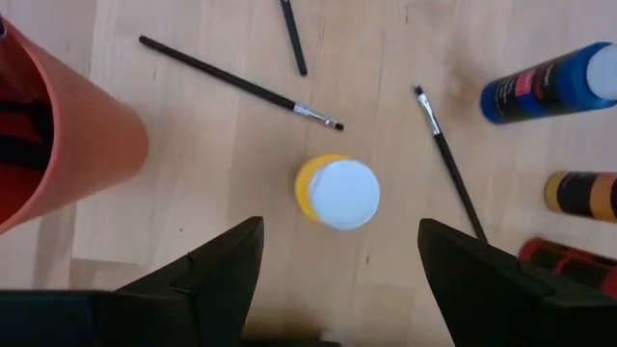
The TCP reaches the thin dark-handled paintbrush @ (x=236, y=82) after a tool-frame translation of 5.9 cm left, 4.4 cm up and 11.5 cm forward.
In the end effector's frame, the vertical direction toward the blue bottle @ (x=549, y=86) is up.
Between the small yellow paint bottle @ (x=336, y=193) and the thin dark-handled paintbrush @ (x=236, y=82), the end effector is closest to the small yellow paint bottle.
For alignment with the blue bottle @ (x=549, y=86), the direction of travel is right.
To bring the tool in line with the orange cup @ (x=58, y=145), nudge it left.
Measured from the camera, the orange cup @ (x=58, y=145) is 9.7 cm away.
